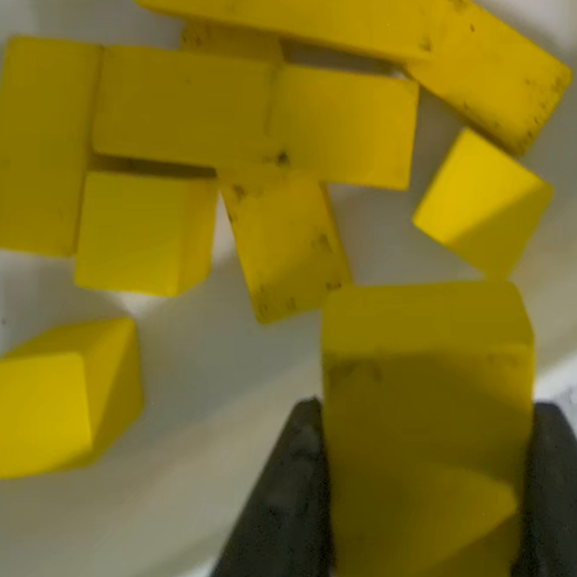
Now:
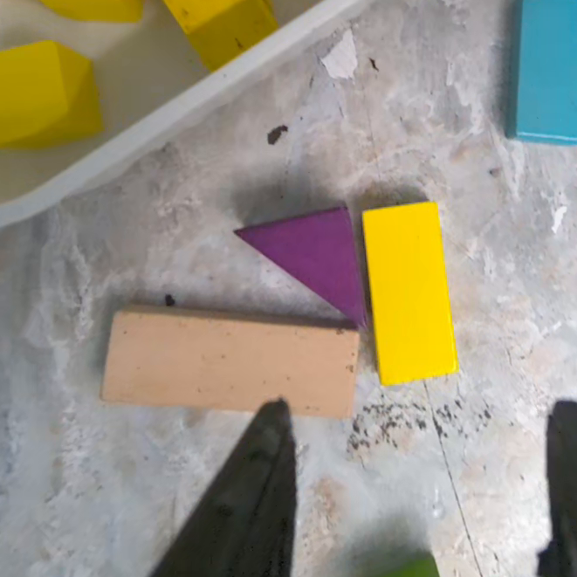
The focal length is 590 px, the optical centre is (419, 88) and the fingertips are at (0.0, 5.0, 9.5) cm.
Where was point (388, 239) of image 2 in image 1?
out of view
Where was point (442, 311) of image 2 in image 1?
out of view
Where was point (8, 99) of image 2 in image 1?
[18, 430]
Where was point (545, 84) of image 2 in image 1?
out of view
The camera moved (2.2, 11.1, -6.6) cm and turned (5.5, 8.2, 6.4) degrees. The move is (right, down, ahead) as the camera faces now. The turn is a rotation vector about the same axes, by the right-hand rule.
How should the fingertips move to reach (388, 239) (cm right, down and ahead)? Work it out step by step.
In image 1: out of view, so can't triangulate
Estimated depth ≈ 22.7 cm
Right of the camera ≈ -1.2 cm
Down from the camera ≈ 5.4 cm
From the fingertips = (right, down, depth) − fingertips = (-1.2, 5.4, 22.7) − (0.0, 5.0, 9.5) = (-1.2, 0.4, 13.2) cm
Would the fingertips close on that exact spot? no
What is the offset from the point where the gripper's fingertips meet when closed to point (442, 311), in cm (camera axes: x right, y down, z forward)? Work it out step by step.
In image 1: out of view, so can't triangulate
Estimated depth ≈ 22.5 cm
Right of the camera ≈ 0.9 cm
Down from the camera ≈ 8.0 cm
From the fingertips = (right, down, depth) − fingertips = (0.9, 8.0, 22.5) − (0.0, 5.0, 9.5) = (0.9, 3.0, 13.0) cm
Would the fingertips close on that exact spot? no
